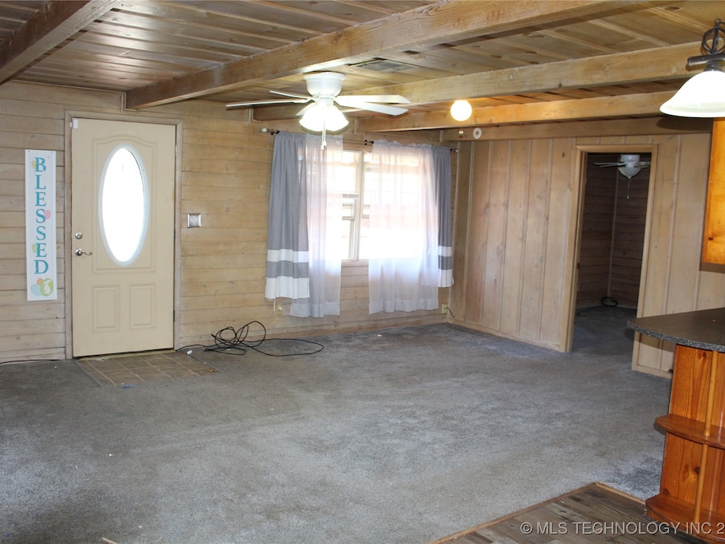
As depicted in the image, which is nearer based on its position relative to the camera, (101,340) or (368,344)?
(101,340)

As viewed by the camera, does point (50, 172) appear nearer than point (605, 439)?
No

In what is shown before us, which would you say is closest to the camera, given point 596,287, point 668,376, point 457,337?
point 668,376

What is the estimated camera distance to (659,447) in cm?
427

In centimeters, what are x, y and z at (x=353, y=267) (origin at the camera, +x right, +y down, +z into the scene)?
(-10, -5, 723)

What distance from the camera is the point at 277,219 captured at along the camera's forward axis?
641 centimetres

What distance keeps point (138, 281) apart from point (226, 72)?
99.7 inches

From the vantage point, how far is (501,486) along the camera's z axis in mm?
3579

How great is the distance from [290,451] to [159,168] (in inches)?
123

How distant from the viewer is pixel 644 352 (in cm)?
611

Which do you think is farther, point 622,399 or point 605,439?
point 622,399

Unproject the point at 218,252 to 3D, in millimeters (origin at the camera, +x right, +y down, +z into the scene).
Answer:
(-1372, -186, 6224)

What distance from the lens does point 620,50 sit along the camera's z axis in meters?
3.57

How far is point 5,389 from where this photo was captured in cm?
467

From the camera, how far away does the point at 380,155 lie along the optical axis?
23.6 feet

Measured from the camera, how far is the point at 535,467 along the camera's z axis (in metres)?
3.84

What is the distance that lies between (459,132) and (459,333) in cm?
228

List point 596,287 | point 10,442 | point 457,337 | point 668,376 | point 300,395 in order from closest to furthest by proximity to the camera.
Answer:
1. point 10,442
2. point 300,395
3. point 668,376
4. point 457,337
5. point 596,287

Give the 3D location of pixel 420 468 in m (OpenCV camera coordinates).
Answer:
(0.33, 1.12, 3.75)

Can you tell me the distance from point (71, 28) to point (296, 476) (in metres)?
2.44

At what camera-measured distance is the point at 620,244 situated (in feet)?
33.9

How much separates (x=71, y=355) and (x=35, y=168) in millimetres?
1578

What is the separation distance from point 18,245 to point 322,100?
9.38ft
